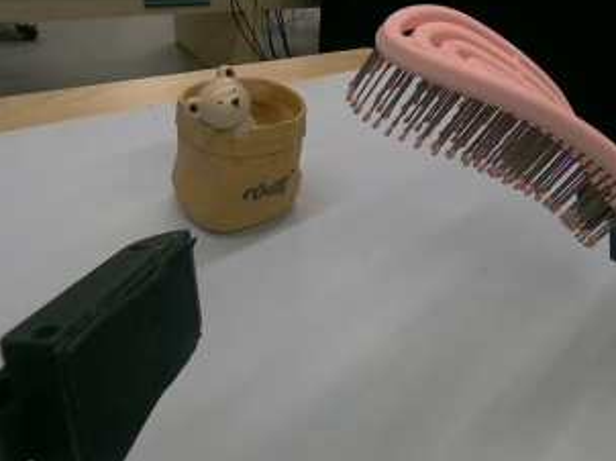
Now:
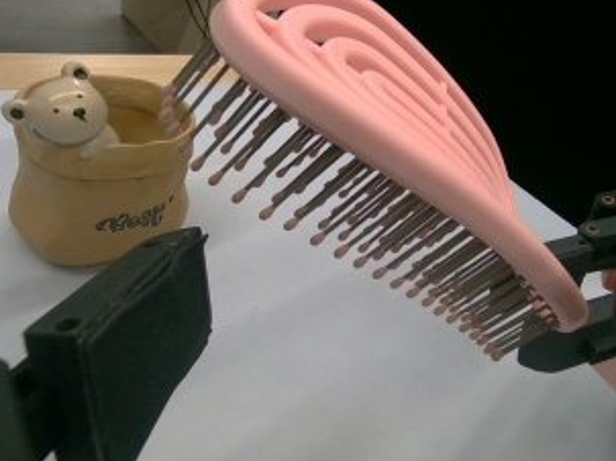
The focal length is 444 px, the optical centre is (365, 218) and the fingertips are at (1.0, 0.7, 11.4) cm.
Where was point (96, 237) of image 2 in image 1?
[243, 205]
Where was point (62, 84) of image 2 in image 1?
[218, 83]
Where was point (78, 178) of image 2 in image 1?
[230, 156]
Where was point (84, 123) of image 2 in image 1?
[238, 110]
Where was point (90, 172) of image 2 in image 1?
[239, 150]
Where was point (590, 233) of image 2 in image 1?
out of view
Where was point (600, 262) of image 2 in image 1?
out of view
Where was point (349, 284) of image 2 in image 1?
[452, 223]
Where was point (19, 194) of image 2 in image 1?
[184, 176]
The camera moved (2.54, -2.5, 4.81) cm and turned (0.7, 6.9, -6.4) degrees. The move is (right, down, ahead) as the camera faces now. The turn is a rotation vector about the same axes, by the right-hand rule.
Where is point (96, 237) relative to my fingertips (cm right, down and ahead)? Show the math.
In image 1: (243, 205)
Lens distortion: small
Without the rotation = (243, 205) rotated by (-0.7, -6.9, 6.4) degrees = (185, 193)
Disparity in x = 185 - 96 = 89 px
Pixels from centre = 185 - 365 = -180 px
Depth = (focal length * move right - pixels from centre * move ahead) / disparity = (444 * 2.54 - (-180) * 4.81) / 89 = (1127.76 - (-865.8)) / 89 = 1993.56 / 89 = 22.4 cm
Right of the camera = (x - centre x) * depth / focal length = (96 - 365) * 22.4 / 444 = -13.6 cm
Down from the camera = (y - centre y) * depth / focal length = (237 - 218) * 22.4 / 444 = 1.0 cm
Offset = (right, down, depth) - fingertips = (-13.6, 1.0, 22.4) - (1.0, 0.7, 11.4) = (-14.6, 0.3, 11.0) cm
Between the fingers? no
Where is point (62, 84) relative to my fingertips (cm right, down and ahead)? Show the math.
In image 1: (218, 83)
Lens distortion: small
Without the rotation = (218, 83) rotated by (-0.7, -6.9, 6.4) degrees = (174, 63)
Disparity in x = 174 - 62 = 112 px
Pixels from centre = 174 - 365 = -191 px
Depth = (focal length * move right - pixels from centre * move ahead) / disparity = (444 * 2.54 - (-191) * 4.81) / 112 = (1127.76 - (-918.71)) / 112 = 2046.47 / 112 = 18.3 cm
Right of the camera ~ -12.7 cm
Down from the camera ~ -5.6 cm
Offset = (right, down, depth) - fingertips = (-12.7, -5.6, 18.3) - (1.0, 0.7, 11.4) = (-13.7, -6.3, 6.9) cm
Between the fingers? no
